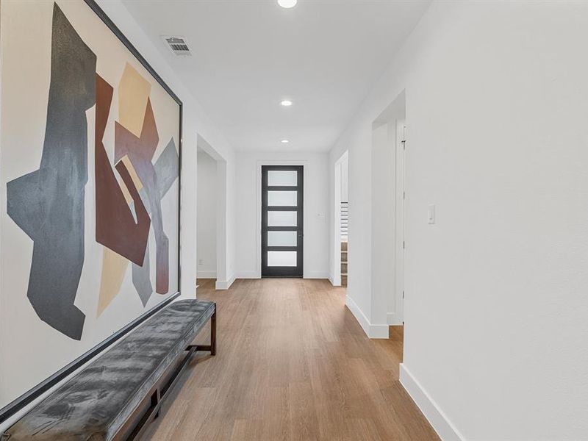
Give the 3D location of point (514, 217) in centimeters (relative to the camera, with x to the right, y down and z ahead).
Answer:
(84, -1, 135)

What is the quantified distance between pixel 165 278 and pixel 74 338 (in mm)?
1214

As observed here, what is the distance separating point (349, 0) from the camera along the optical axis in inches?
82.6

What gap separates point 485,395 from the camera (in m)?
1.53

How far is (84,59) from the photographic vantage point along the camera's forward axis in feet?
5.46

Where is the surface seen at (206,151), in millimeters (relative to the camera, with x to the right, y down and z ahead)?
(-1268, -1007, 4971)

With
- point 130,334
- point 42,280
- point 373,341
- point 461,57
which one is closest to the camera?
point 42,280

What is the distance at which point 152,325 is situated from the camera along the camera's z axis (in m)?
2.29

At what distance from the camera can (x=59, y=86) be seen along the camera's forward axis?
1.48 metres

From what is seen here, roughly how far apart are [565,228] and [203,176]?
6717 mm

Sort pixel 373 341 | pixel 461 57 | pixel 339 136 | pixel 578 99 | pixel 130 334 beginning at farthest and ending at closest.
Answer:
1. pixel 339 136
2. pixel 373 341
3. pixel 130 334
4. pixel 461 57
5. pixel 578 99

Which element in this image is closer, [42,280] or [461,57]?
[42,280]

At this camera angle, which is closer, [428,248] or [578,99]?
[578,99]

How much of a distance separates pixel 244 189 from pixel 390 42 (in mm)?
4777

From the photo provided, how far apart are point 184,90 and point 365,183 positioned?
7.03 ft

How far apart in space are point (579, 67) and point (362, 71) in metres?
2.25

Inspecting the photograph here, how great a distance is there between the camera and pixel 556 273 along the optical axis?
114 centimetres

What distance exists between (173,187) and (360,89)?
210 centimetres

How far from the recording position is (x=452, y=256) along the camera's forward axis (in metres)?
1.86

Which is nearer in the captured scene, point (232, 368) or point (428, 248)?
point (428, 248)

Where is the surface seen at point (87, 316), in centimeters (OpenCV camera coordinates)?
(-104, 48, 169)

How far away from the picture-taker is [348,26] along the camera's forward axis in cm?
237

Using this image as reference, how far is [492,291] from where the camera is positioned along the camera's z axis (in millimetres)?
1495
